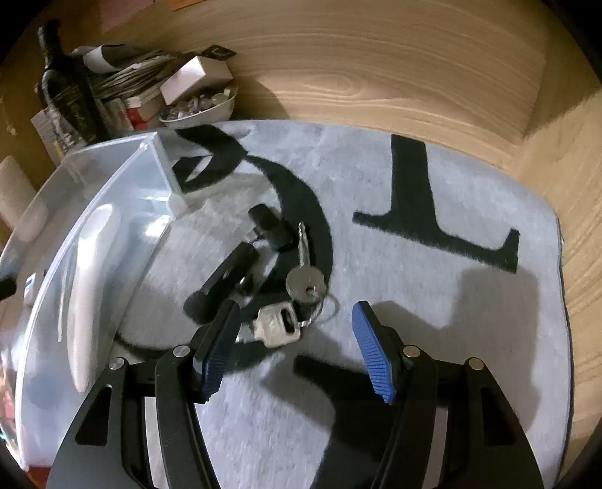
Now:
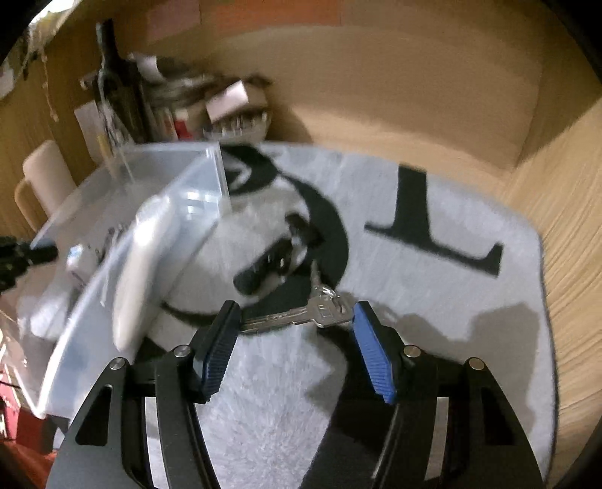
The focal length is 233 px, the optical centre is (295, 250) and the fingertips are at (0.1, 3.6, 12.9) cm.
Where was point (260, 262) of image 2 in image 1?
[215, 280]
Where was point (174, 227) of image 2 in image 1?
[120, 237]
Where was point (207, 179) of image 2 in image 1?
[152, 178]
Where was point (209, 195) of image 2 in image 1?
[157, 194]
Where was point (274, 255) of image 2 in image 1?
[232, 268]
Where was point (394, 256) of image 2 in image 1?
[391, 256]
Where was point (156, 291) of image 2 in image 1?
[104, 321]
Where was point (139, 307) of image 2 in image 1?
[89, 342]
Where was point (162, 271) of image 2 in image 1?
[108, 296]
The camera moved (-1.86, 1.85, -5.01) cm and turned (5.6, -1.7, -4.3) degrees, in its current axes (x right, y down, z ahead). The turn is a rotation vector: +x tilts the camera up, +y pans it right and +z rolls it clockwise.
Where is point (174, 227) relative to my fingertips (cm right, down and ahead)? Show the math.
Same point in image 1: (120, 237)
Lens distortion: too large to triangulate
Depth by eye ≈ 20.0 cm
Right of the camera ≈ -11.5 cm
Down from the camera ≈ -2.2 cm
From the fingertips = (right, down, depth) - fingertips = (-11.5, -2.2, 20.0) - (0.1, 3.6, 12.9) = (-11.6, -5.8, 7.1) cm
Between the fingers? no
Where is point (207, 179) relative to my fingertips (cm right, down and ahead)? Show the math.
Same point in image 1: (152, 178)
Lens distortion: too large to triangulate
Depth by eye ≈ 20.1 cm
Right of the camera ≈ -8.2 cm
Down from the camera ≈ -6.6 cm
From the fingertips = (right, down, depth) - fingertips = (-8.2, -6.6, 20.1) - (0.1, 3.6, 12.9) = (-8.3, -10.2, 7.2) cm
Between the fingers? no
